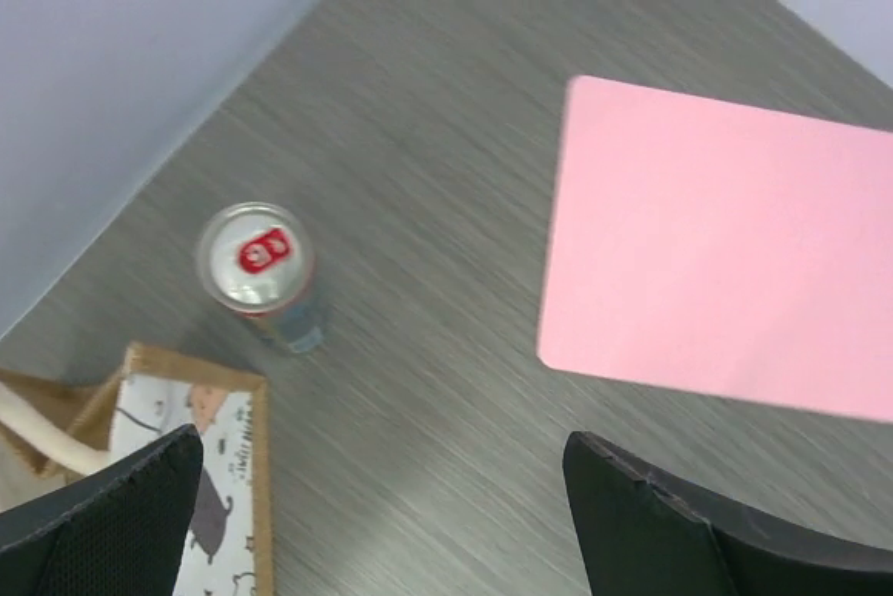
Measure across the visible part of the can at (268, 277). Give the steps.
True span ≈ 4.6 cm
Endpoints: (238, 314), (303, 236)
Span in the image = sqrt((303 - 238)^2 + (314 - 236)^2) = 102 px
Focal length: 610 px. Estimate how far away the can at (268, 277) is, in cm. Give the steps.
Distance from the camera = focal length * true span / span in the image = 610 * 4.6 / 102 = 27.5 cm
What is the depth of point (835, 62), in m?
0.455
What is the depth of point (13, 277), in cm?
38.8
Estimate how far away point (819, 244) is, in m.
0.435
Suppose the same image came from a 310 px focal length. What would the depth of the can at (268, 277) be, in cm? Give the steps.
Distance from the camera = focal length * true span / span in the image = 310 * 4.6 / 102 = 14.0 cm
